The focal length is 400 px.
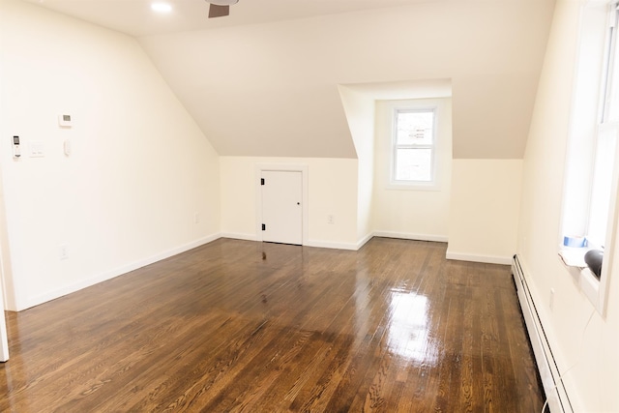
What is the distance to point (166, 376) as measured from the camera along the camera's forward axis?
2.39 metres

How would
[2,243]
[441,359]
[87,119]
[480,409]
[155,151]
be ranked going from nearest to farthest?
1. [480,409]
2. [441,359]
3. [2,243]
4. [87,119]
5. [155,151]

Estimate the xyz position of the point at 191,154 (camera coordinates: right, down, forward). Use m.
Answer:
(-1.53, -0.68, 5.25)

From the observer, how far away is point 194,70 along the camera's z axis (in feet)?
14.7

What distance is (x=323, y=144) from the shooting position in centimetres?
506

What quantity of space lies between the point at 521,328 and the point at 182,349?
8.04 feet

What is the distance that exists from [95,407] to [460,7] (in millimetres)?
3588

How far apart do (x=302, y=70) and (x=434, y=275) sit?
2.52 metres

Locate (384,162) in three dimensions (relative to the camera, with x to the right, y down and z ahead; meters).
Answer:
(1.09, -0.65, 5.91)

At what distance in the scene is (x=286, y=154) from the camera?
5.42 meters

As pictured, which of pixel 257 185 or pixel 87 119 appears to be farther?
pixel 257 185

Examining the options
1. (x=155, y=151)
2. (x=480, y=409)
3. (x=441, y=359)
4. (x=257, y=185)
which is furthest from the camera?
(x=257, y=185)

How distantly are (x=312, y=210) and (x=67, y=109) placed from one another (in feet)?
9.83

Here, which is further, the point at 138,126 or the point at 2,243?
the point at 138,126

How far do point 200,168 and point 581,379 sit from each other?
474cm

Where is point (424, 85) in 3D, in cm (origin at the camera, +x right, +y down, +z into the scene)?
(123, -129, 433)

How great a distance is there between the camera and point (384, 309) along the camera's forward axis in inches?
132

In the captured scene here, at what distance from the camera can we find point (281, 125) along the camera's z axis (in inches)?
196

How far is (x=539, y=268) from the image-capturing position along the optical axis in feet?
9.65

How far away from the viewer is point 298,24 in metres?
3.59

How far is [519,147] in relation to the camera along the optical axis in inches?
169

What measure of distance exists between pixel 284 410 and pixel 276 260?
273 centimetres
